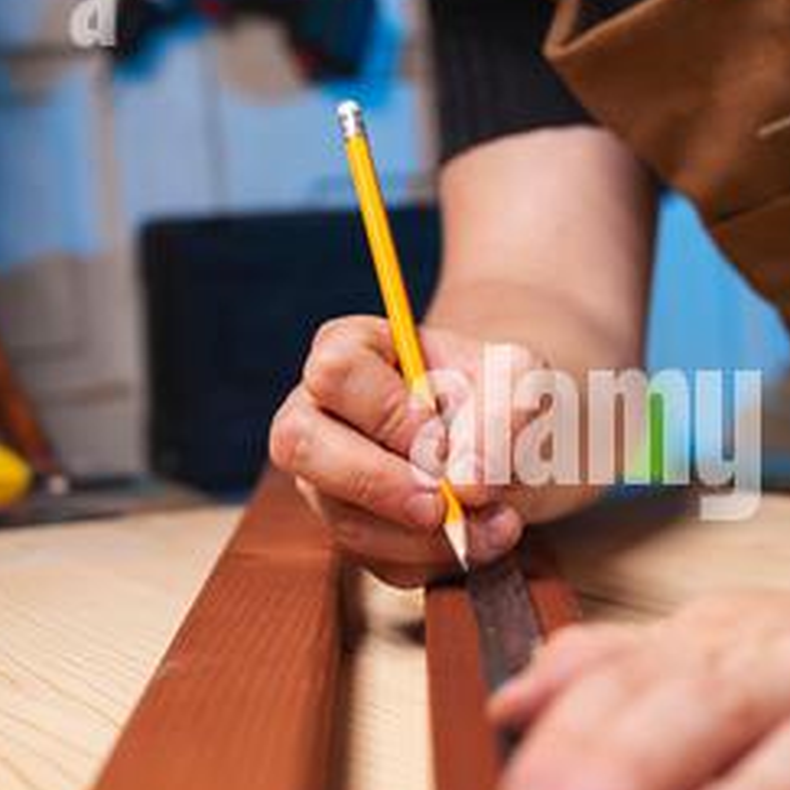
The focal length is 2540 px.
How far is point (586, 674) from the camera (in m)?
0.63
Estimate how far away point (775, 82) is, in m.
1.09
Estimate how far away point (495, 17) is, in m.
1.23
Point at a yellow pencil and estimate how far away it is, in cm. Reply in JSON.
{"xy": [395, 297], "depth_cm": 89.6}
